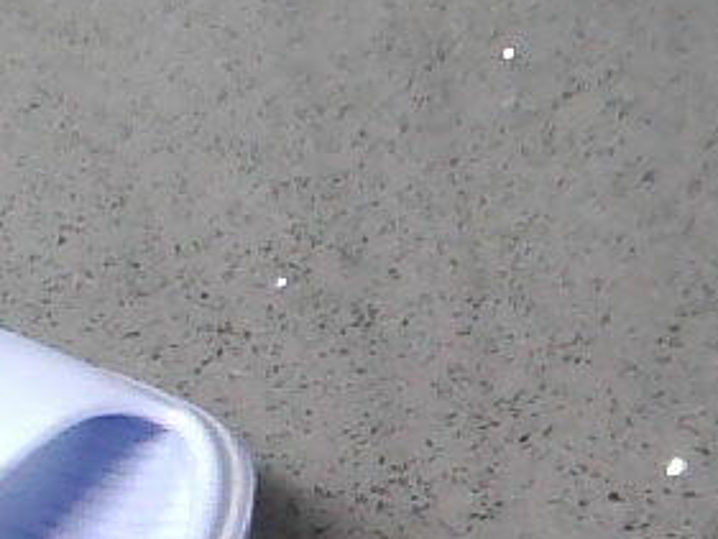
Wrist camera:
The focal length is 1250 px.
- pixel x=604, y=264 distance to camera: 363mm
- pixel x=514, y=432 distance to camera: 327mm
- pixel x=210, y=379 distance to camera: 360mm
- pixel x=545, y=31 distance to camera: 449mm
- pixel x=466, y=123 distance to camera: 420mm
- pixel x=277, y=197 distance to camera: 412mm
